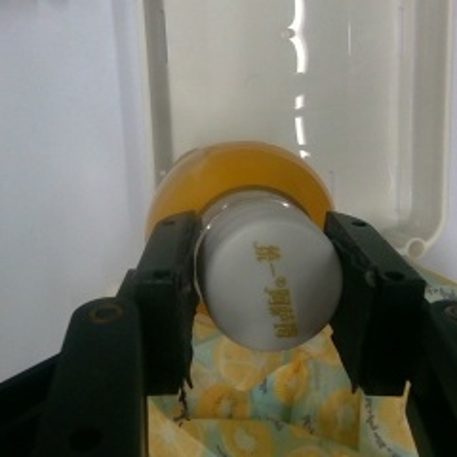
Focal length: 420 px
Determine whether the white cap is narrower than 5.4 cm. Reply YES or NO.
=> YES
